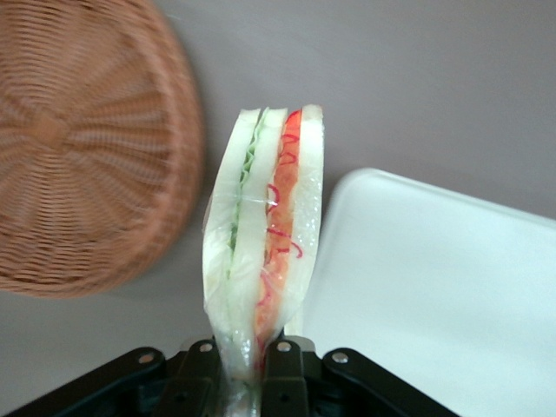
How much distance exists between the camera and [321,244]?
33.8 cm

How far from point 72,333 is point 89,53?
29.7 centimetres

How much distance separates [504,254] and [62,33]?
1.488ft

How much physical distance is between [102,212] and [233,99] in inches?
6.55

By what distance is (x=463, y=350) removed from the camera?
36.7 cm

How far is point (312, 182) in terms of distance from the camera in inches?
6.25

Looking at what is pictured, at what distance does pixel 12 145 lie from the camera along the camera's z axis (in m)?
0.31

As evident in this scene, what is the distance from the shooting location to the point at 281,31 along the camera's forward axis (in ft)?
0.95

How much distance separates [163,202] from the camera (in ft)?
0.98

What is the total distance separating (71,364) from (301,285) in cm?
38.5

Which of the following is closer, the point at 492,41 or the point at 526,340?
the point at 492,41

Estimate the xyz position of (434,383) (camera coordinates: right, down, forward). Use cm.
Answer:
(17.5, 19.3, 38.0)

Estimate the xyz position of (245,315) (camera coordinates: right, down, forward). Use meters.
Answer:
(-0.014, 0.040, 0.131)

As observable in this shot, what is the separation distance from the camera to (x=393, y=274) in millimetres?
345

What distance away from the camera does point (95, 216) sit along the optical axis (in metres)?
0.33

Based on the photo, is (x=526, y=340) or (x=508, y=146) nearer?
(x=508, y=146)
